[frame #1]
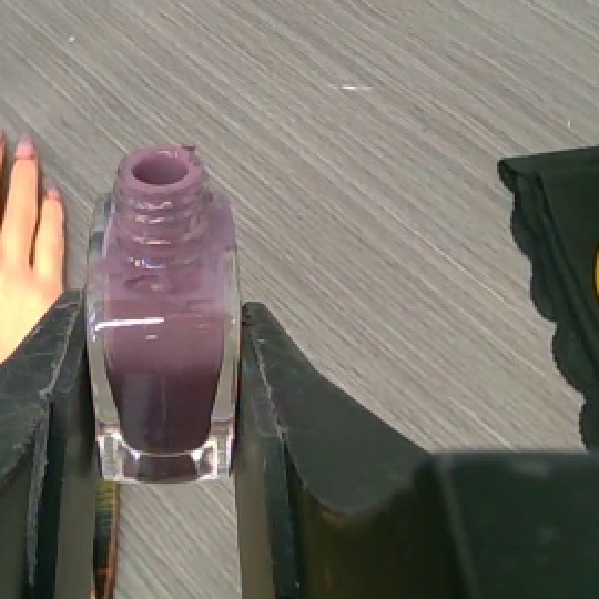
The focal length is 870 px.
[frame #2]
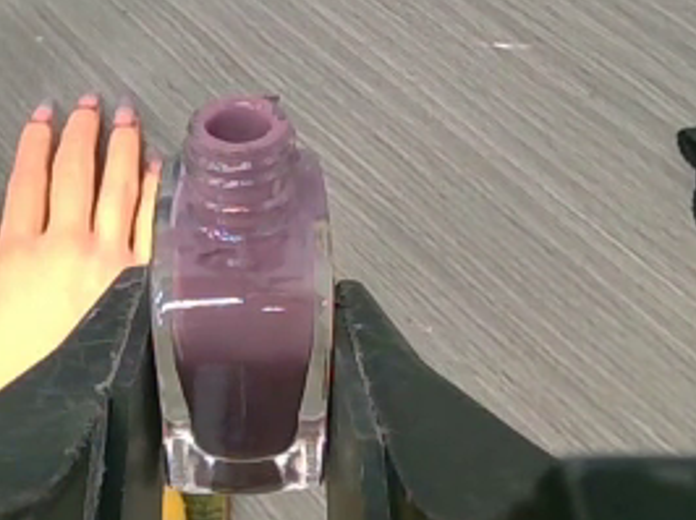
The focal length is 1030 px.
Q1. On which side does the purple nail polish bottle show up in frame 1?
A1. left

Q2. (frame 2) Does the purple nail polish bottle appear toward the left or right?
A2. left

